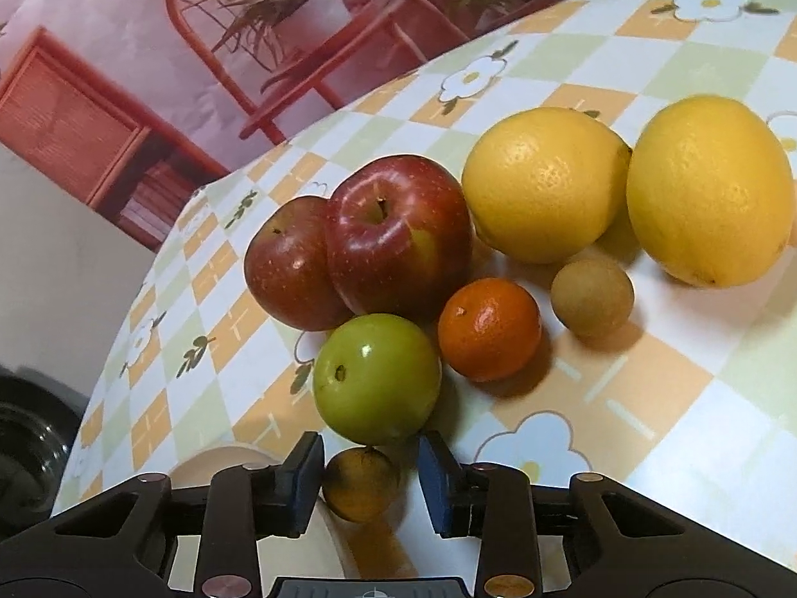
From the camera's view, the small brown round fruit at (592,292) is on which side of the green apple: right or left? right
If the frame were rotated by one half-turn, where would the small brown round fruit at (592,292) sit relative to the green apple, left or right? left
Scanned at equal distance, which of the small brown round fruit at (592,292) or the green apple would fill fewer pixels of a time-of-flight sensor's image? the small brown round fruit
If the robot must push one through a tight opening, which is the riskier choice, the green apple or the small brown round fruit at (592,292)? the green apple
